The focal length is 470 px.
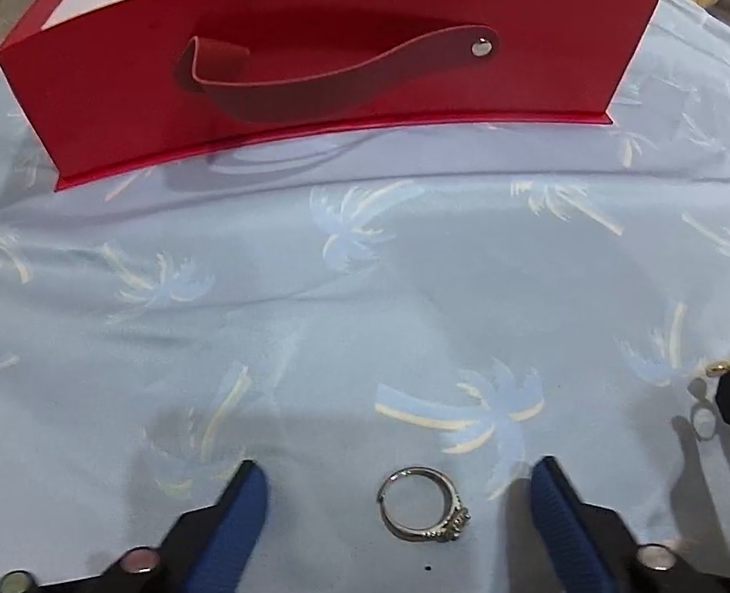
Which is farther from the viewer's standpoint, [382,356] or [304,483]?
[382,356]

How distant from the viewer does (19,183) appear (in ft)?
0.740

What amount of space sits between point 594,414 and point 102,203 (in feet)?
0.744

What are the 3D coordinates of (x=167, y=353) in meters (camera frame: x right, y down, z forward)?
(-0.066, 0.018, 0.147)

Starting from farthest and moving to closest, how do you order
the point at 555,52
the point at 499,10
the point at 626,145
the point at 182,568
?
the point at 626,145
the point at 555,52
the point at 499,10
the point at 182,568

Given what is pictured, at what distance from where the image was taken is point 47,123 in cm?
18.5

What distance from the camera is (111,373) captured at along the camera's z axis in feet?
0.468

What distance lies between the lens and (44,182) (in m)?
0.223

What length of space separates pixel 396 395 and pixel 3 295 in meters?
0.178

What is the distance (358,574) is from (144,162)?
0.214 m

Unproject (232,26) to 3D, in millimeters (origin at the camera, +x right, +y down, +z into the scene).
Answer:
(-58, -116, 173)

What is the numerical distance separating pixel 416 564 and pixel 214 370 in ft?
0.274

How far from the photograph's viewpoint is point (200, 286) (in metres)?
0.165

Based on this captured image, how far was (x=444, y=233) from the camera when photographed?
7.09 inches

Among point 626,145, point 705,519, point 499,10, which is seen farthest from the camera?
point 626,145

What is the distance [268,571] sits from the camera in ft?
0.344

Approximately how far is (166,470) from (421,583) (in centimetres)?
7.8

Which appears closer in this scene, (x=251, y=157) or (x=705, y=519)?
(x=705, y=519)

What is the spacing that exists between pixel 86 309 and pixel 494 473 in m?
0.155

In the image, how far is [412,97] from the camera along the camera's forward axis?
22.5 centimetres

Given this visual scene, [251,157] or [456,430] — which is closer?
[456,430]

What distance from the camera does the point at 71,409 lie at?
0.440ft

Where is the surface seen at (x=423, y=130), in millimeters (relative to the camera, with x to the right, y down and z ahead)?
(29, -85, 231)
